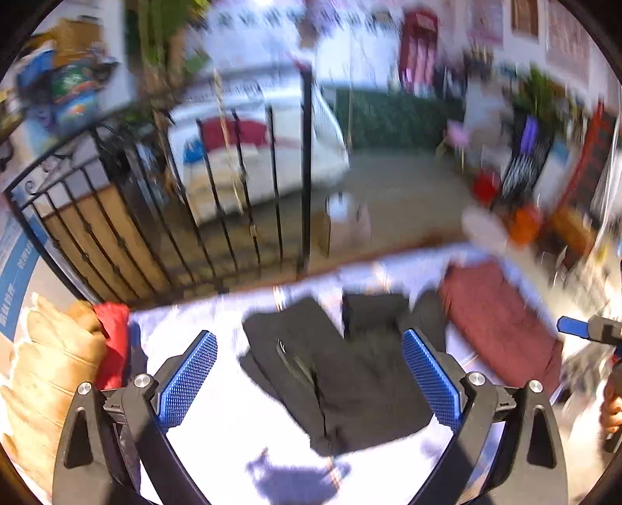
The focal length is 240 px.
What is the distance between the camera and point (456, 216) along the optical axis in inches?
68.76

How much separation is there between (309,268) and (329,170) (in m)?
0.703

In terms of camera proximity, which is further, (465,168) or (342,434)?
(465,168)

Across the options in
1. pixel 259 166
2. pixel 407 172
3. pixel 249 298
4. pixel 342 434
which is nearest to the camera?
pixel 342 434

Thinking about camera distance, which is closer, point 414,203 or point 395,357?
point 395,357

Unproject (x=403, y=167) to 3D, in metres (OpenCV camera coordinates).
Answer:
(0.970, -0.901, 2.289)

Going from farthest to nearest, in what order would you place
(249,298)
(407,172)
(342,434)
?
1. (407,172)
2. (249,298)
3. (342,434)

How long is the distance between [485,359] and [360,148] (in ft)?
8.151

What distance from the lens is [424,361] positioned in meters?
0.083

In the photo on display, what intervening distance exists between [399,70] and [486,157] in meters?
1.458

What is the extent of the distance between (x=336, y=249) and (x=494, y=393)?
4.571 ft

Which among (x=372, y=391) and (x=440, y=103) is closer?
(x=372, y=391)

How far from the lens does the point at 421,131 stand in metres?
2.474

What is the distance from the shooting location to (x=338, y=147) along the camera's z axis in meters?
1.640

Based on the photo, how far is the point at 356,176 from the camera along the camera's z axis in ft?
6.858

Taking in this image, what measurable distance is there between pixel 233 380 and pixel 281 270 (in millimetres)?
922

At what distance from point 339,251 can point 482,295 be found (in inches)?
37.83

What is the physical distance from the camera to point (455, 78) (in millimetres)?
2085

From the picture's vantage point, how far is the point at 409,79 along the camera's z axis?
7.239 ft

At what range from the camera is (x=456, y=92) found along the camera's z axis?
7.304 feet

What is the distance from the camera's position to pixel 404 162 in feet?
7.795

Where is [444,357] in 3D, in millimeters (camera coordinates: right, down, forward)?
(53, 41, 77)

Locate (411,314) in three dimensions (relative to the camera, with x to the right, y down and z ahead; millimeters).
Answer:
(247, 153, 542)
